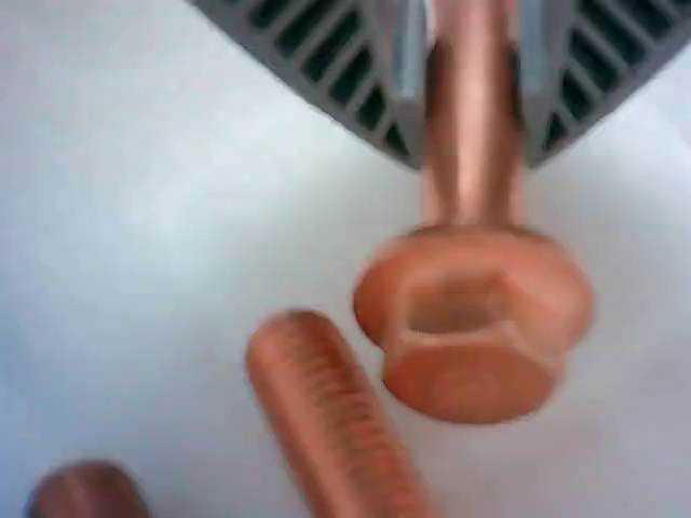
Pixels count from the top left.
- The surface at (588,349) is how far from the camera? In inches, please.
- approx. 6.1 inches
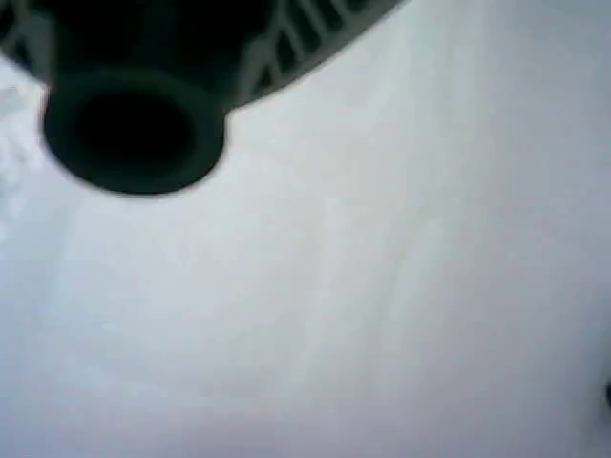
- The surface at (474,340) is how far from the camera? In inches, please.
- approx. 9.2 inches
